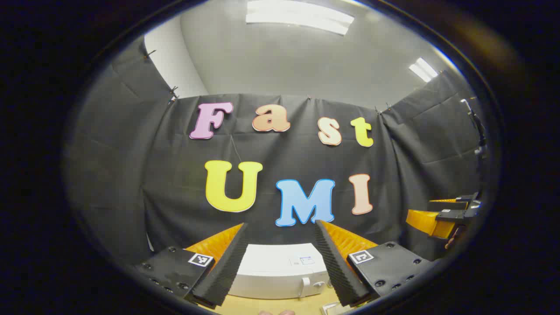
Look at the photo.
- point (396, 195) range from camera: 0.752 metres
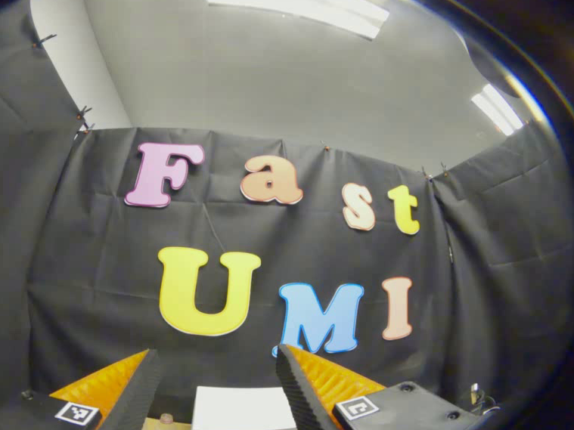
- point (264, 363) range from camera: 0.674 metres
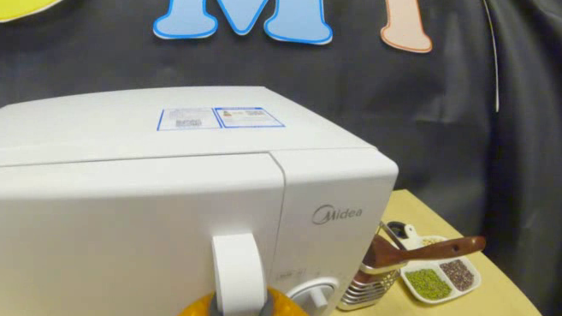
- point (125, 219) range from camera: 0.109 metres
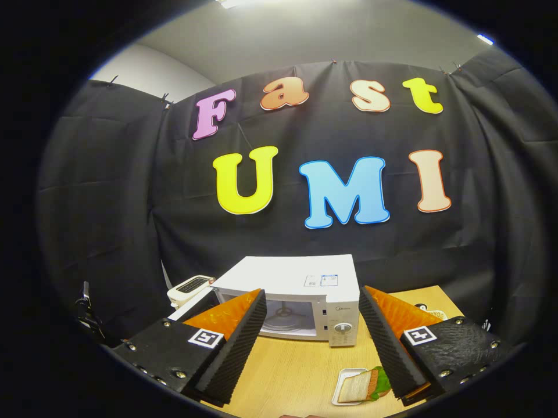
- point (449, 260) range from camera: 0.551 metres
